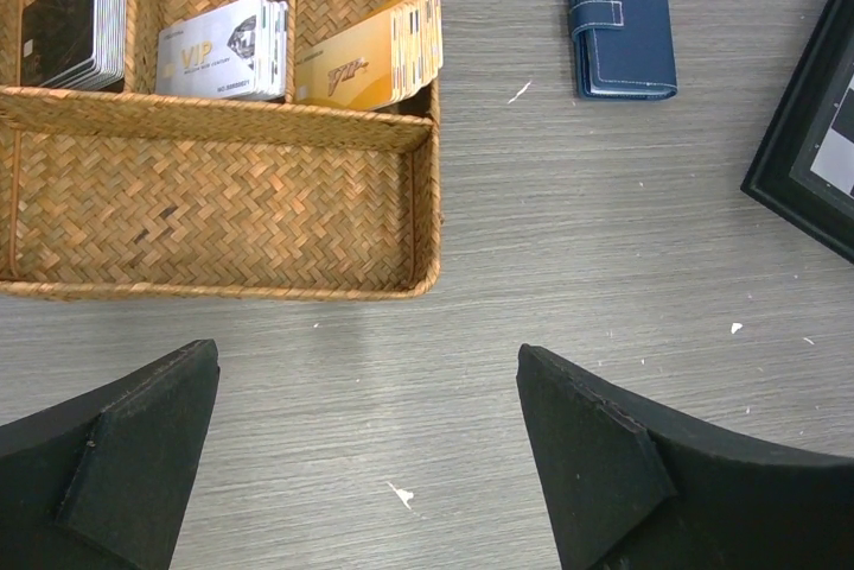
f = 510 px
What left-right shift would put the TCP in line with the card holder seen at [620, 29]? 178 millimetres right
how far is the wicker tray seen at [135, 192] in front of gripper along the direction its pointing 172 millimetres
gripper to the wicker tray: go left or go right? Left
